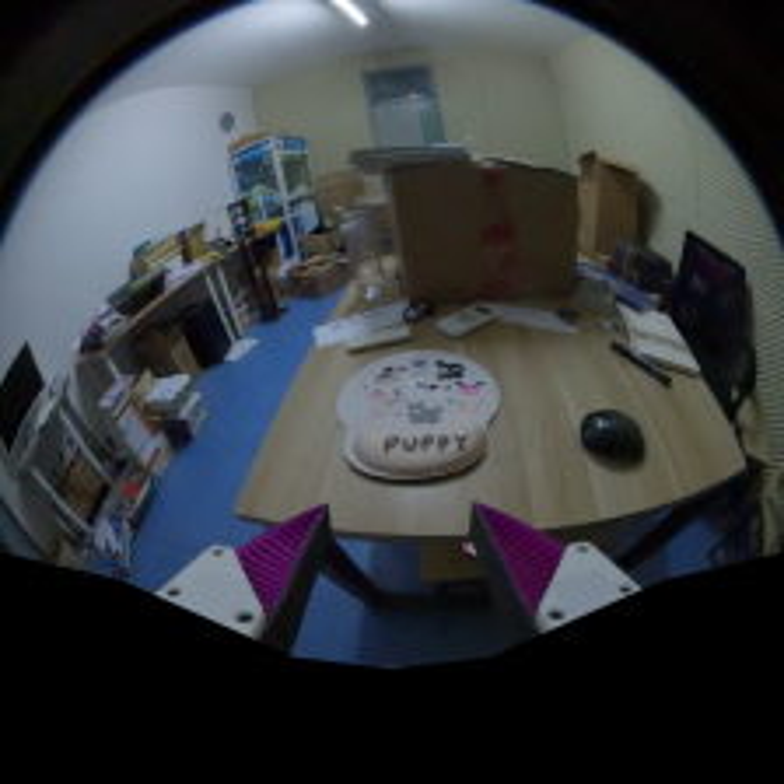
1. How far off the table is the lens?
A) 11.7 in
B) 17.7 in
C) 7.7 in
A) 11.7 in
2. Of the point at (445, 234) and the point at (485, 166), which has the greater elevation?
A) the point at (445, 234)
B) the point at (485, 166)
B) the point at (485, 166)
